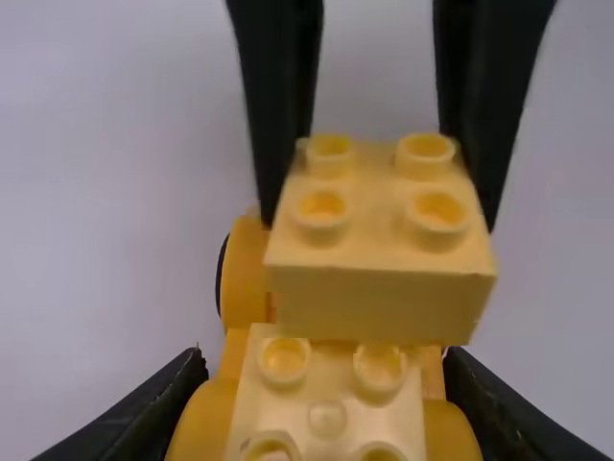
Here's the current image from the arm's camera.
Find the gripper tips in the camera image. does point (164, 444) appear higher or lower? Lower
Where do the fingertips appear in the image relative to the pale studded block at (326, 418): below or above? Above
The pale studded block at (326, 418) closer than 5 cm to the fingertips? Yes
